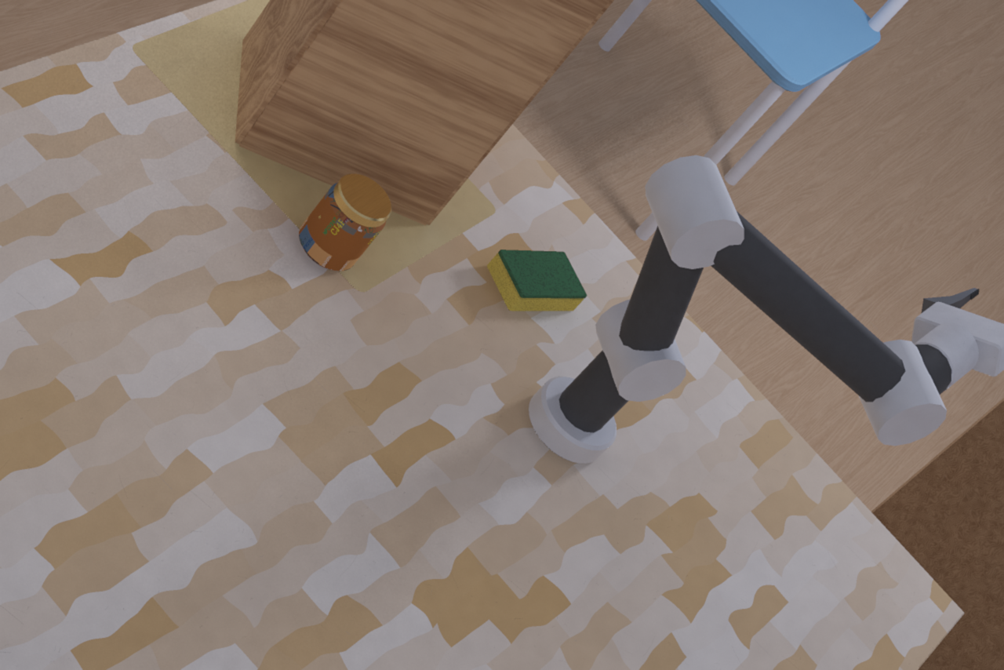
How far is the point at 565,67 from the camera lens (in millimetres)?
4323

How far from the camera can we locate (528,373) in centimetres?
258.5

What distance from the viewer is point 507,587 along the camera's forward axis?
233.9 centimetres

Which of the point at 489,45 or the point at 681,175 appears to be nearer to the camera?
the point at 681,175

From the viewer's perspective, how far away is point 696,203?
223.1 cm

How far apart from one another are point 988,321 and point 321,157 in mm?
805

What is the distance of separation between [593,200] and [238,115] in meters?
1.588

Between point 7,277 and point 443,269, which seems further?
point 443,269

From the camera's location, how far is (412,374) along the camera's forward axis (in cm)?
246.8

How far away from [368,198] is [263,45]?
266 mm

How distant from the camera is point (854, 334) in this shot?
2344 millimetres

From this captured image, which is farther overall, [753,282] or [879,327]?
[879,327]

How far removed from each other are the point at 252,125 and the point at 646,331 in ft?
1.738

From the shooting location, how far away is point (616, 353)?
7.988 ft

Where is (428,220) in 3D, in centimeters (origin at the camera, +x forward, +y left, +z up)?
(264.5, 9.0, 13.9)

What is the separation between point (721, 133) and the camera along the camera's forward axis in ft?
14.763

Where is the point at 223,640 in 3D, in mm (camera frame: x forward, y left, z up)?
(2077, 267, -293)
